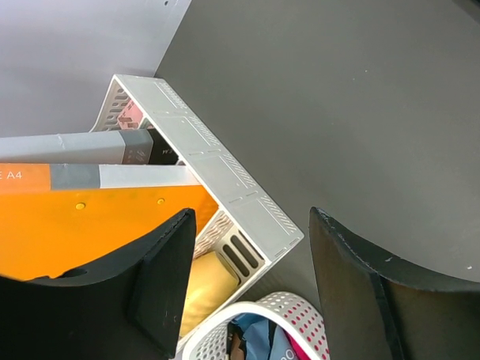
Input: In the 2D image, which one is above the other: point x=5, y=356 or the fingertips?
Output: the fingertips
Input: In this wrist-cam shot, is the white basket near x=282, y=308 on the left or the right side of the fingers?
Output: right
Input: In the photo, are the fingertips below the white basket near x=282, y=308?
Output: no
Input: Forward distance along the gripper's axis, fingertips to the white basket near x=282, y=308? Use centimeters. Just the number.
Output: 3.5
